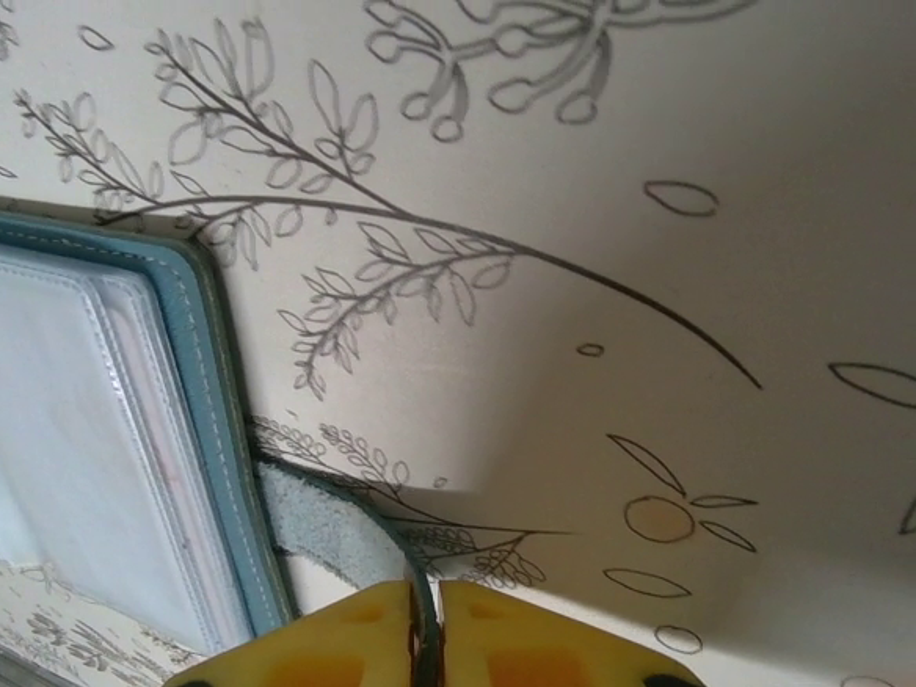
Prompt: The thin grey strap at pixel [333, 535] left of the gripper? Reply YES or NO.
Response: YES

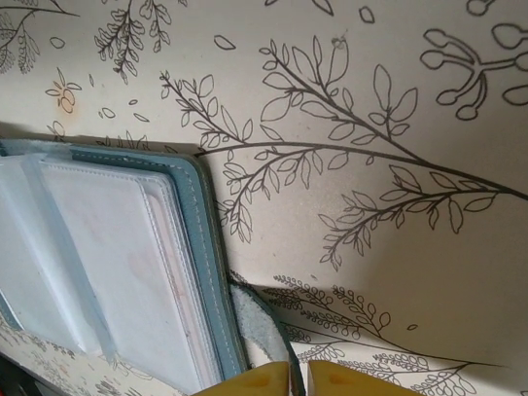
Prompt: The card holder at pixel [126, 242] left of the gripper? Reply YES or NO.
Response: YES

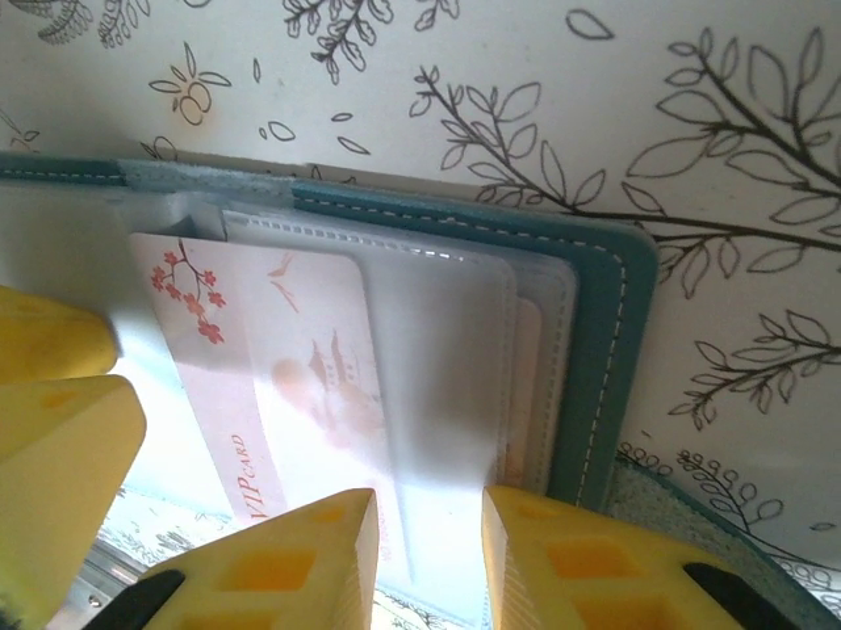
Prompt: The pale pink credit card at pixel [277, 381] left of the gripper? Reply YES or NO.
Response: YES

